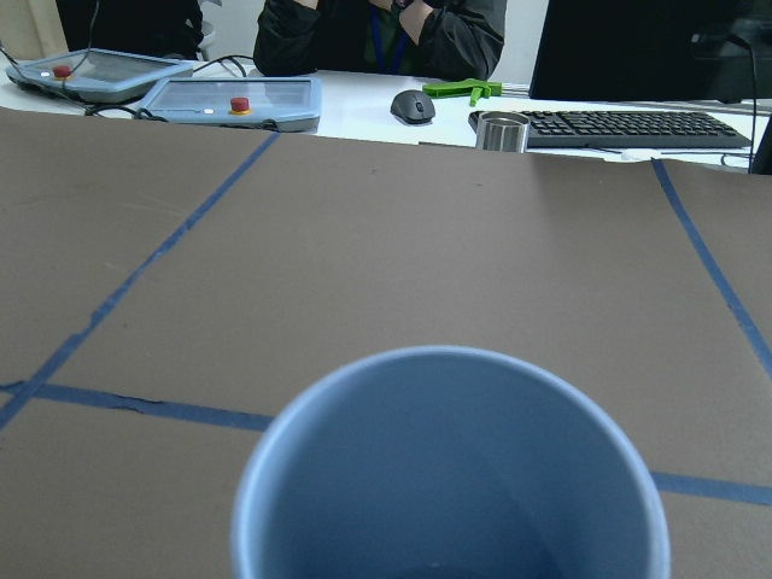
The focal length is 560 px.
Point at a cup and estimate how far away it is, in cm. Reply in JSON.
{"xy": [502, 506], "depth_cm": 16.7}
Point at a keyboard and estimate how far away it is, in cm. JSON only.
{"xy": [577, 129], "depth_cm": 91.3}
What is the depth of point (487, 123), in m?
0.62
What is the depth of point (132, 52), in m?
1.48
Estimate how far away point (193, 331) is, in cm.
33.4
